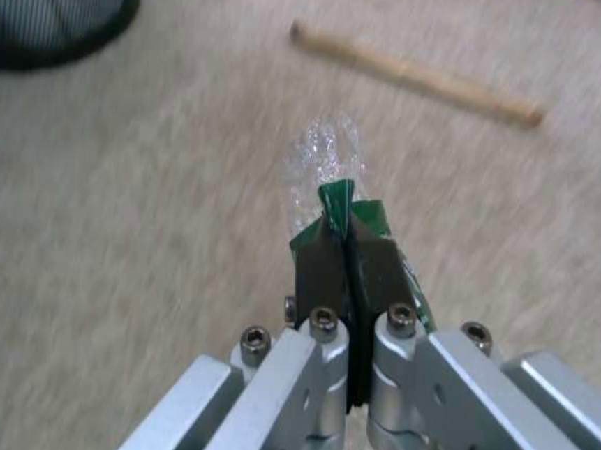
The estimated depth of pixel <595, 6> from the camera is 46.1 centimetres.
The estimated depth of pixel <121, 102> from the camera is 30.6 centimetres.
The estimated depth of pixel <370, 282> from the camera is 9.9 centimetres.
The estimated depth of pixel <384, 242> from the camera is 11.2 centimetres.
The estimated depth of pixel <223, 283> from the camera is 22.8 centimetres.
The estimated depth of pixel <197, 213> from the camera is 25.4 centimetres.
